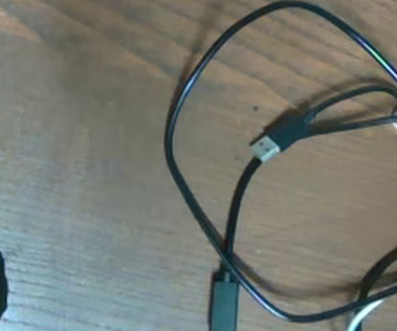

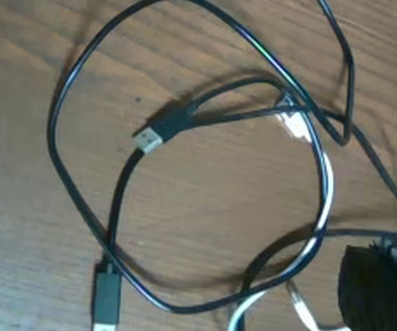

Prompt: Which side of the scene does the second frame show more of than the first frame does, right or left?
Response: right

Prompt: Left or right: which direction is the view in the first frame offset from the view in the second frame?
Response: left

